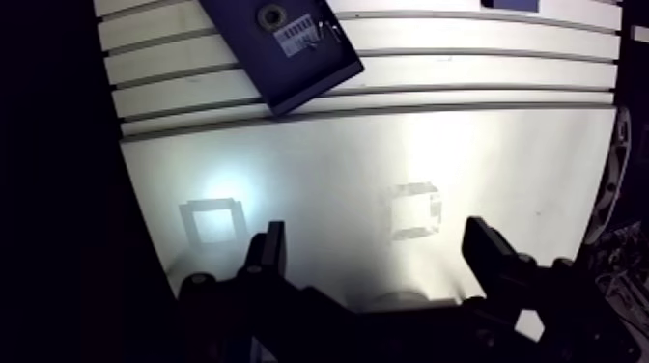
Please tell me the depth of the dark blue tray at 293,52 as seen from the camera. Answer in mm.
437 millimeters
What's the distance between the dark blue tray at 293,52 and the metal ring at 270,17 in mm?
52 millimeters
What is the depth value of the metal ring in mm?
413 millimeters
